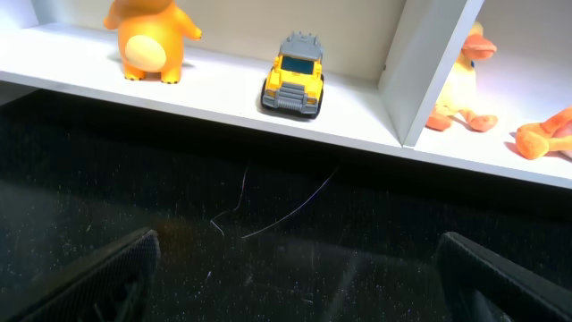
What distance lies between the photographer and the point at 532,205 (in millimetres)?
411

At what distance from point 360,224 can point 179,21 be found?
296mm

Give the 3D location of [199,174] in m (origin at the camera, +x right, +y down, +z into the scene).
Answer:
(-0.097, 0.016, 0.353)

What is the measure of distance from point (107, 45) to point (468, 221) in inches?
21.20

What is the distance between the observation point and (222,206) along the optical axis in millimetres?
316

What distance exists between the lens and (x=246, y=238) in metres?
0.29

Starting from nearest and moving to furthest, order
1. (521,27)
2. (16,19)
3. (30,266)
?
(30,266) → (521,27) → (16,19)

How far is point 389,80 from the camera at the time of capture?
0.38 m

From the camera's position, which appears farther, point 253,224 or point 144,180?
point 144,180

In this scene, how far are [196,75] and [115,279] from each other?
1.079 feet

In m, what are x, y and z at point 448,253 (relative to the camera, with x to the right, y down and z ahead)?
(0.054, 0.029, 0.091)

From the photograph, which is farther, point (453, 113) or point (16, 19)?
point (16, 19)

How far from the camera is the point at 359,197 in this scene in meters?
0.37

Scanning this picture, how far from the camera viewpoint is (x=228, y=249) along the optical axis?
10.72 inches

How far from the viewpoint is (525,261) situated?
315 mm

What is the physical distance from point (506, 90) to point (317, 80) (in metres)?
0.30

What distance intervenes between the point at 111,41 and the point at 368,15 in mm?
372

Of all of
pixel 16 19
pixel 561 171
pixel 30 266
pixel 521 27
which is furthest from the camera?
pixel 16 19

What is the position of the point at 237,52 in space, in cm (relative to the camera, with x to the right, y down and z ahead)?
(-6.6, -17.0, 44.9)

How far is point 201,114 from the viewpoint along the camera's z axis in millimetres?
300

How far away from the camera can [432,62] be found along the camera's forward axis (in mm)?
257

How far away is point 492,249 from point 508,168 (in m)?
0.10

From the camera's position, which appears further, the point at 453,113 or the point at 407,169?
the point at 407,169
